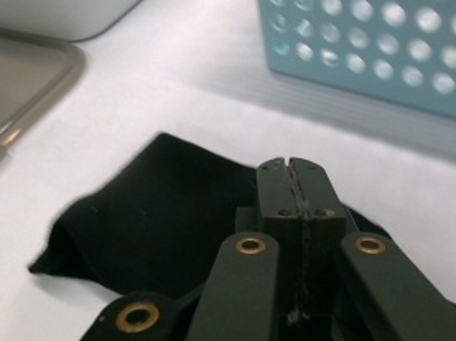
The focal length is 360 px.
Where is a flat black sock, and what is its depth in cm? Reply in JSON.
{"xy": [148, 211], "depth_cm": 16.9}
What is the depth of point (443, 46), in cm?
16.0
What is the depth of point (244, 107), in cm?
21.2
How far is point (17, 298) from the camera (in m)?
0.153
